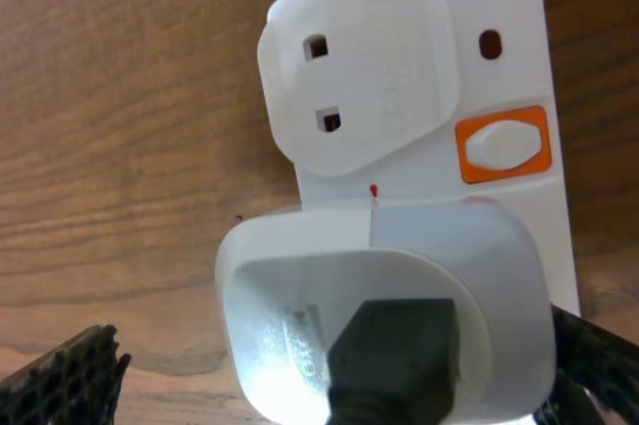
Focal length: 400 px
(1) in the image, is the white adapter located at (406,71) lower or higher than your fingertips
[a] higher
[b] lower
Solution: a
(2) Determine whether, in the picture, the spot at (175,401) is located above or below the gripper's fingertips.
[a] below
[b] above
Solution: a
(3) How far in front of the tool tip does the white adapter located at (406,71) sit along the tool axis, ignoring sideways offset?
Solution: 2.5 cm.
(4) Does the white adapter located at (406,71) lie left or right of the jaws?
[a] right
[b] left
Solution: a
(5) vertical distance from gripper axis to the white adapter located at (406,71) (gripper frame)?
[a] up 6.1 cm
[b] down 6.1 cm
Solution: a
